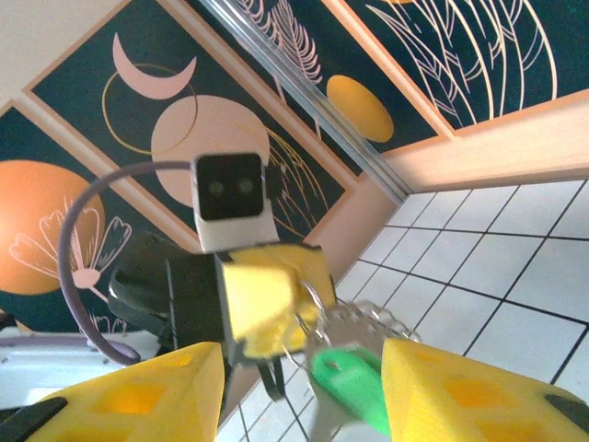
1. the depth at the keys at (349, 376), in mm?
131
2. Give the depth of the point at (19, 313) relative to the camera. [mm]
704
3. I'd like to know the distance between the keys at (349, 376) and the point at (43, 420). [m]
0.097
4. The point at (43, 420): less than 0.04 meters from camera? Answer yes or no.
No.
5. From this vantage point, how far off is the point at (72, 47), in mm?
712
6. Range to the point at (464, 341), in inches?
17.2
